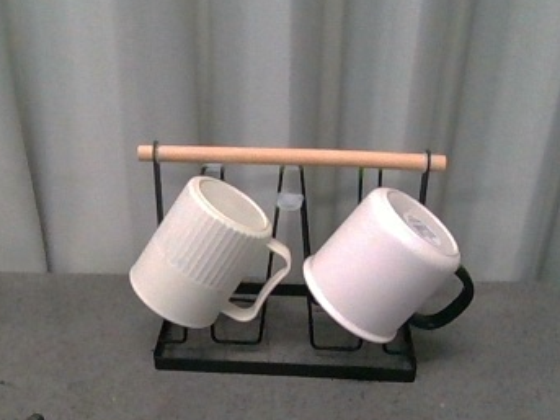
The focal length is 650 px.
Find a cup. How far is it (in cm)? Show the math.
Position in the image: (211, 237)
Edge pixels: (174, 322), (254, 203)
Size in pixels = sqrt((254 - 174)**2 + (322 - 203)**2) = 143 px
Actual size ~ 11.4 cm
Depth = focal length * actual size / size in pixels = 650 * 11.4 / 143 = 51.8 cm
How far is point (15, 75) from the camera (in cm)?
62.1
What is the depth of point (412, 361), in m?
0.559
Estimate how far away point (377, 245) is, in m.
0.468
